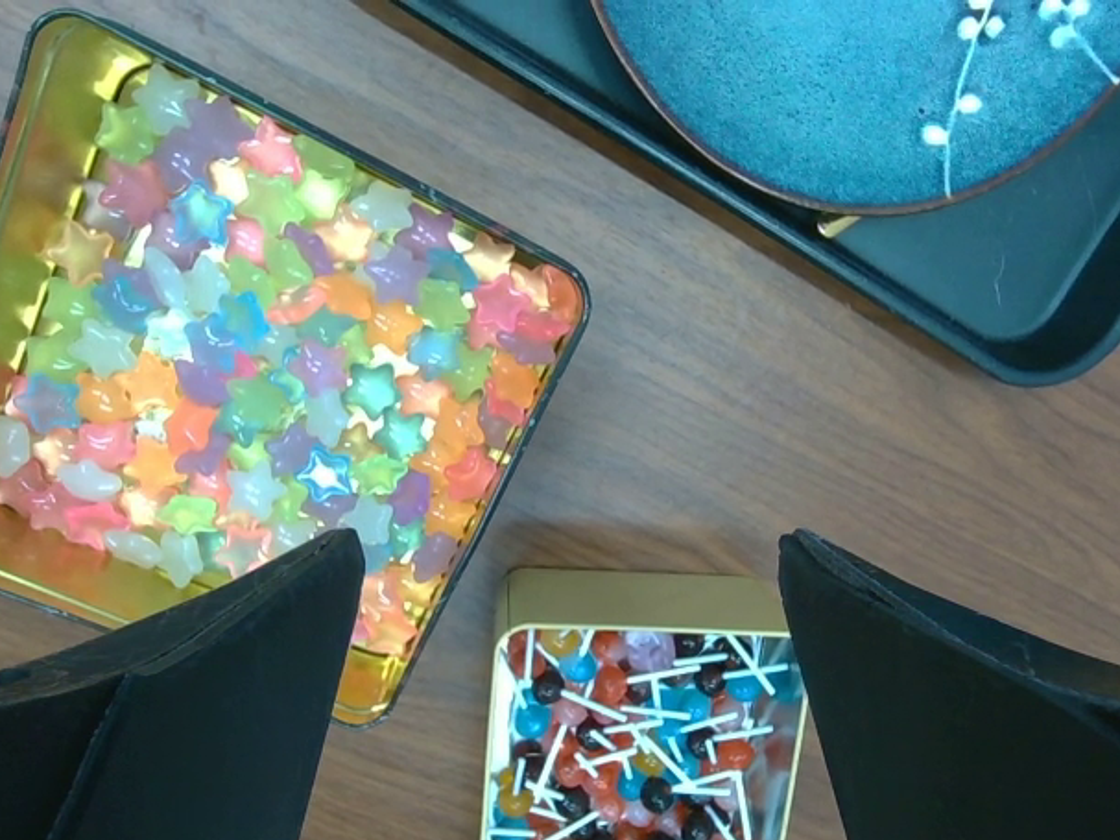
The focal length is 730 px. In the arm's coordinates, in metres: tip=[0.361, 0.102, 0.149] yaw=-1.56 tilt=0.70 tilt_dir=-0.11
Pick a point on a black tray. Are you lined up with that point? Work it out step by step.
Black tray: at (1024, 276)
Going straight down, the gripper lands at: (535, 435)
Gap right in the image: about 0.195 m
Gap up in the image: about 0.062 m
Image right, in the arm's axes = (cos(yaw), sin(yaw)) = (cos(-1.56), sin(-1.56)) = (0.011, -1.000)
Image up, in the arm's axes = (-sin(yaw), cos(yaw)) = (1.000, 0.011)
Move = gap right * image right + gap up * image up = 0.195 * (0.011, -1.000) + 0.062 * (1.000, 0.011) = (0.064, -0.194) m
Target = tip + move = (0.361, 0.102) + (0.064, -0.194) = (0.425, -0.092) m
Distance to move = sqrt(0.064^2 + (-0.194)^2) = 0.204 m
Lined up (within 0.02 m)? 0.204 >= 0.02, so no
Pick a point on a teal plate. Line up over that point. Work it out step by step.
Teal plate: at (857, 106)
Going straight down, the gripper lands at: (535, 435)
Gap right in the image: about 0.113 m
Gap up in the image: about 0.119 m
Image right, in the arm's axes = (cos(yaw), sin(yaw)) = (cos(-1.56), sin(-1.56)) = (0.011, -1.000)
Image up, in the arm's axes = (-sin(yaw), cos(yaw)) = (1.000, 0.011)
Move = gap right * image right + gap up * image up = 0.113 * (0.011, -1.000) + 0.119 * (1.000, 0.011) = (0.120, -0.112) m
Target = tip + move = (0.361, 0.102) + (0.120, -0.112) = (0.481, -0.010) m
Distance to move = sqrt(0.120^2 + (-0.112)^2) = 0.164 m
Lined up before the move (within 0.02 m)? 0.164 >= 0.02, so no
